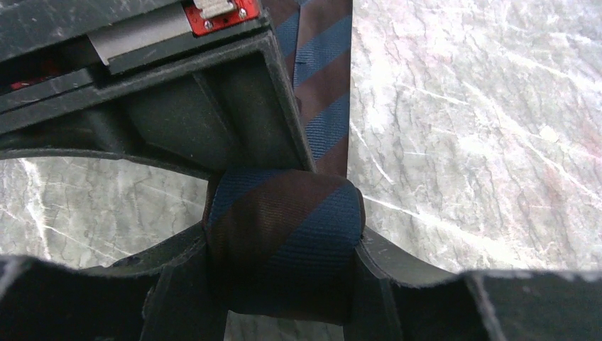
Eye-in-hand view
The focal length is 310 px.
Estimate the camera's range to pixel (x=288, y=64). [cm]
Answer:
18.0 cm.
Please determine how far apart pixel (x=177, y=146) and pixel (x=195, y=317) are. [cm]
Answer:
5.6 cm.
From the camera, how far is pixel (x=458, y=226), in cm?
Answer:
15.7 cm.
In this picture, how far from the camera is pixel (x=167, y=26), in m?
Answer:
0.077 m.
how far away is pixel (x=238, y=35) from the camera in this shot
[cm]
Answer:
8.0 cm.
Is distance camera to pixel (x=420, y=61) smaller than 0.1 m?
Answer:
Nope.
